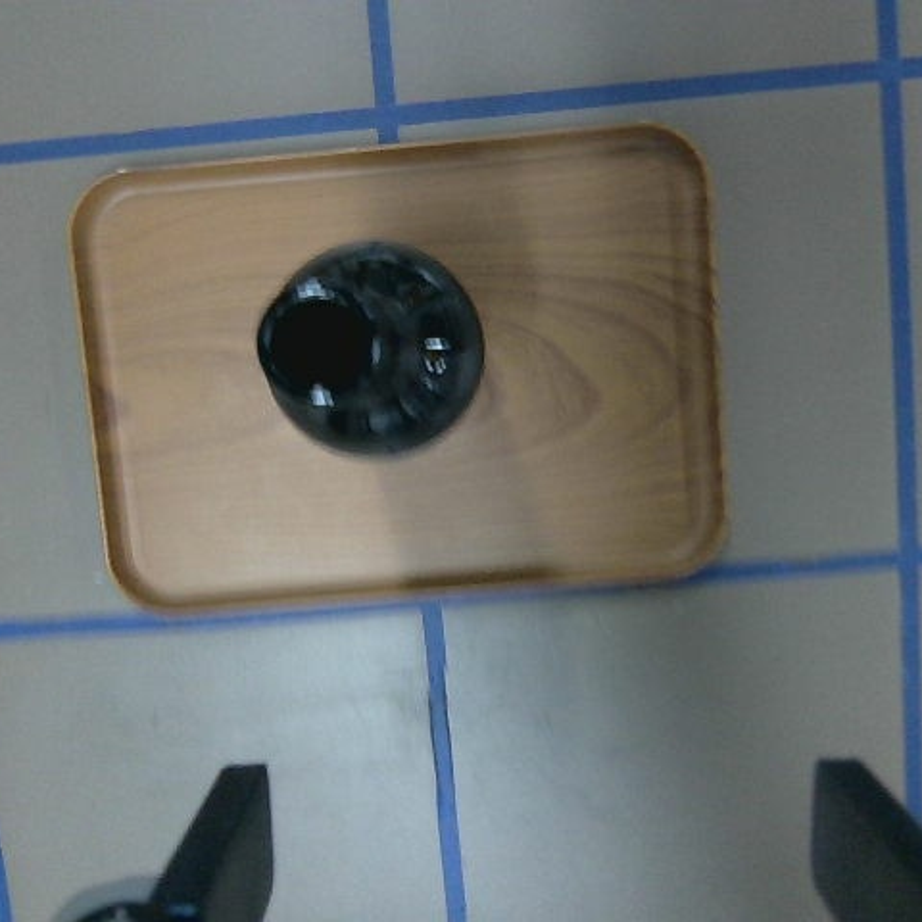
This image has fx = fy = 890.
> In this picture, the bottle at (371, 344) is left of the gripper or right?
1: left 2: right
1
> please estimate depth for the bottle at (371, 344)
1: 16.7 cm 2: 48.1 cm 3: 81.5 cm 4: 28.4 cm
4
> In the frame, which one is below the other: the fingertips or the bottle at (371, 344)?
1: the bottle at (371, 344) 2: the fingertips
2
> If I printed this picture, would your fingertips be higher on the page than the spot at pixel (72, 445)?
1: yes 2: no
2
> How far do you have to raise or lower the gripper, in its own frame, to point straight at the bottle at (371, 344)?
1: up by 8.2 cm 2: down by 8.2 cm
1
